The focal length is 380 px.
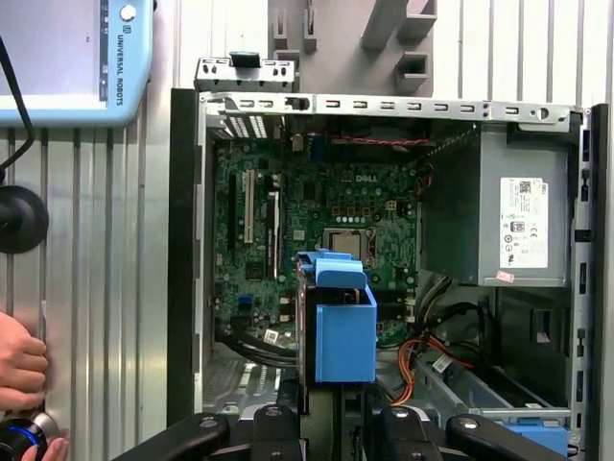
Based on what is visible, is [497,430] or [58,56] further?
[58,56]

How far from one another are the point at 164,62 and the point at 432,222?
0.380 metres

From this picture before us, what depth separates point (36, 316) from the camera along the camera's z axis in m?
0.466

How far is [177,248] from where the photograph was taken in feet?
0.981

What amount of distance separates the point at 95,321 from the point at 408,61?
49.5 centimetres

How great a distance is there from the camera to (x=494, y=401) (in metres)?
0.361

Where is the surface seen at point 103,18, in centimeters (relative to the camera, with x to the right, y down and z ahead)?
(-23.4, -24.8, 43.0)

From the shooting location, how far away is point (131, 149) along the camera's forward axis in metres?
0.467

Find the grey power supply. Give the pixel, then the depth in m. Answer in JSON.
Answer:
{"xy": [507, 220], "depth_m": 0.325}

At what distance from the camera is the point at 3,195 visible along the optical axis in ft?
1.473

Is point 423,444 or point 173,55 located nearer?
point 423,444

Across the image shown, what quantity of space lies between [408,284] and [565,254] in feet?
0.580

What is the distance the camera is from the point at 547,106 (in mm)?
311

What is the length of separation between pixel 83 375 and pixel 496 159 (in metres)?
0.524

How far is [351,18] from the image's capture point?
18.46 inches

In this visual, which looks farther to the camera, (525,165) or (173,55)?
(173,55)

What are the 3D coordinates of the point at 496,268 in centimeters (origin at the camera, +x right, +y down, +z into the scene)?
(16.3, 2.8, 32.5)

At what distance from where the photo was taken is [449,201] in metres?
0.390
